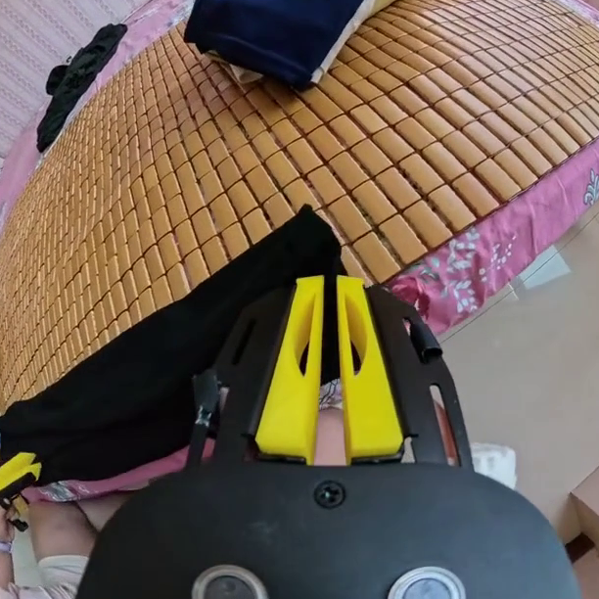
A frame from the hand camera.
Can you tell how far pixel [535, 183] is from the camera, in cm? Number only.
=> 15.6
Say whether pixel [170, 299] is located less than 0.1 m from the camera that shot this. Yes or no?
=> no
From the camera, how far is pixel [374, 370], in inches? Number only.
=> 3.0
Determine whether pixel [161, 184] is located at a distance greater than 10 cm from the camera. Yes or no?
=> yes
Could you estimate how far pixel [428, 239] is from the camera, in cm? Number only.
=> 18.2
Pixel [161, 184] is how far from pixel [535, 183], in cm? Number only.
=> 38.7
